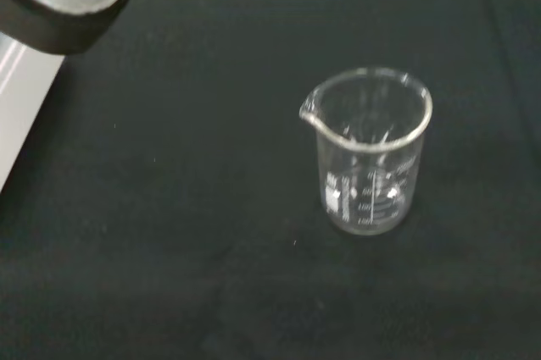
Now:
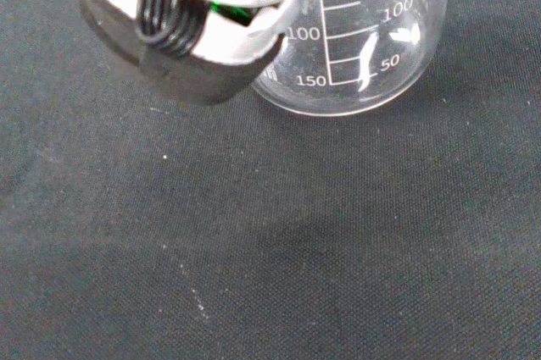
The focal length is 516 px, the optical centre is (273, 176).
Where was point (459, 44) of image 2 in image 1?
[418, 198]
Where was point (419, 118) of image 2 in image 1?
[401, 231]
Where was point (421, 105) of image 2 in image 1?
[402, 225]
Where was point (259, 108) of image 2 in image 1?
[331, 223]
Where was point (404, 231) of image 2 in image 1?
[396, 279]
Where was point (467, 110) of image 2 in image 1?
[421, 228]
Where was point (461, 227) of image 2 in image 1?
[418, 278]
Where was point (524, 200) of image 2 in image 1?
[442, 268]
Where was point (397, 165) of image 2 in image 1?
[392, 252]
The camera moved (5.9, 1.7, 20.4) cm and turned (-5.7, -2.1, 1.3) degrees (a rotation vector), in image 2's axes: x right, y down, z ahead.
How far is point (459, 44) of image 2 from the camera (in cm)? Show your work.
In image 1: (418, 198)
Lens distortion: small
With the camera's turn undone = (418, 198) rotated by (5.7, 2.1, -1.3) degrees = (439, 143)
Disparity in y = 143 - 44 = 99 px
Pixels from centre = 143 - 176 = -33 px
Depth = (focal length * move down - pixels from centre * move ahead) / disparity = (516 * 1.7 - (-33) * 20.4) / 99 = (877.2 - (-673.2)) / 99 = 1550.4 / 99 = 15.7 cm
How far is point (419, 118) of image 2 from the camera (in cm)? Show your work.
In image 1: (401, 231)
Lens distortion: small
With the camera's turn undone = (401, 231) rotated by (5.7, 2.1, -1.3) degrees = (421, 177)
Disparity in y = 177 - 118 = 59 px
Pixels from centre = 177 - 176 = 1 px
Depth = (focal length * move down - pixels from centre * move ahead) / disparity = (516 * 1.7 - 1 * 20.4) / 59 = (877.2 - 20.4) / 59 = 856.8 / 59 = 14.5 cm
